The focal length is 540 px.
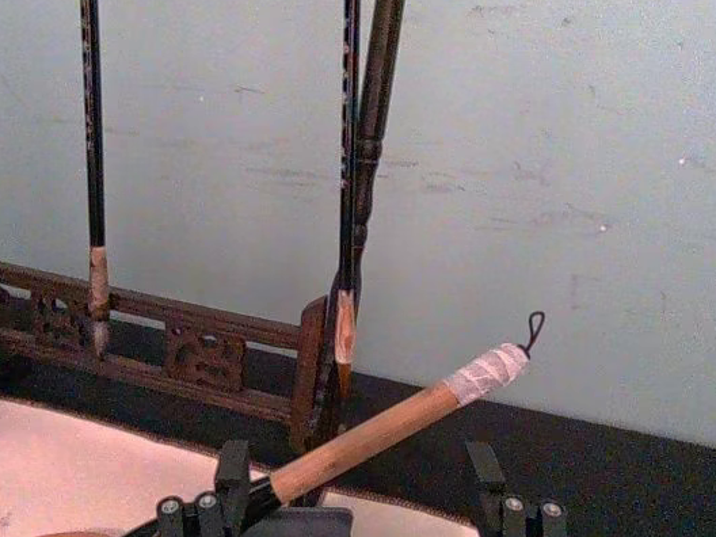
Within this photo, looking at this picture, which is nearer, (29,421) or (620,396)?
(29,421)

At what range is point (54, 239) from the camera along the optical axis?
49.2 centimetres

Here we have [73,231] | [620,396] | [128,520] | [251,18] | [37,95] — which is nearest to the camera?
[128,520]

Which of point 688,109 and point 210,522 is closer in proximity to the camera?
point 210,522

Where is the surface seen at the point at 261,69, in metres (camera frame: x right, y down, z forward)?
(-0.074, -0.150, 0.406)

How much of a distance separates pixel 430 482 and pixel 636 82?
290 millimetres

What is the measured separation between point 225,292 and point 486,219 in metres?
0.230

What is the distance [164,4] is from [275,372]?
30.2 cm

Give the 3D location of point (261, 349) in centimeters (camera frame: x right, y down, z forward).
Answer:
(-8.8, 7.3, 47.7)

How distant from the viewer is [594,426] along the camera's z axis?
1.368ft

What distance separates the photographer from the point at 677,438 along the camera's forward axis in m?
0.424

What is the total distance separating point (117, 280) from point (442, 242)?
0.994ft

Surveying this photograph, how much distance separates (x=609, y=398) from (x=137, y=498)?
350mm

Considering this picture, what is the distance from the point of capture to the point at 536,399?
0.437 m

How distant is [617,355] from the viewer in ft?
1.355

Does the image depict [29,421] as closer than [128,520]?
No

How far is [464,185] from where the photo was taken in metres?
0.399

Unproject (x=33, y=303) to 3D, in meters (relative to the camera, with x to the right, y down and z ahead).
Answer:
(-0.199, 0.021, 0.315)

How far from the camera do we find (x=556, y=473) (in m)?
0.359

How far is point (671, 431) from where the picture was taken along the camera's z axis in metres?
0.423

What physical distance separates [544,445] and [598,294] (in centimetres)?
11.8

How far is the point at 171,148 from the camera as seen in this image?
0.440m

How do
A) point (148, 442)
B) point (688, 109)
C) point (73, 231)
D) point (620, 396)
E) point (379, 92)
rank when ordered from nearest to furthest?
point (379, 92) < point (148, 442) < point (688, 109) < point (620, 396) < point (73, 231)
